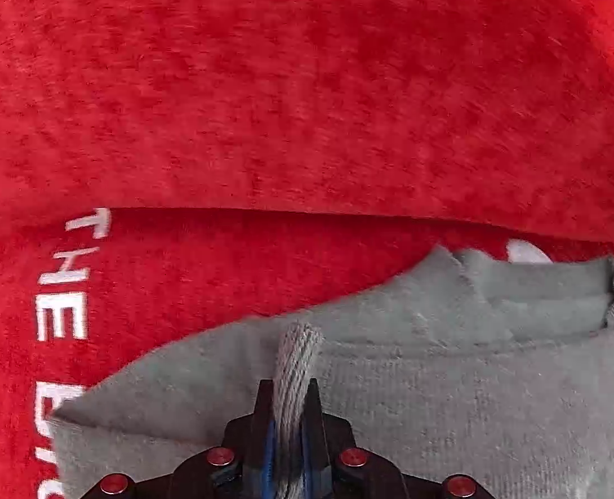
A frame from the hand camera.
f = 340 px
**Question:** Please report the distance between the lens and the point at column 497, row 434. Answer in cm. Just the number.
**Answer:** 11.4

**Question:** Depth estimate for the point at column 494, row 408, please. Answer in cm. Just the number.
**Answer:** 12.0

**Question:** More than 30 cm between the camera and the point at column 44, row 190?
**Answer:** No

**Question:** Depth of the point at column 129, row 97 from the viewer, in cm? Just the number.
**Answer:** 8.0

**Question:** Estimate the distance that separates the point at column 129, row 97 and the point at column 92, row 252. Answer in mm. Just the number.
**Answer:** 104

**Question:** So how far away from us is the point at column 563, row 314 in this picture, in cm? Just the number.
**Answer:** 14.6

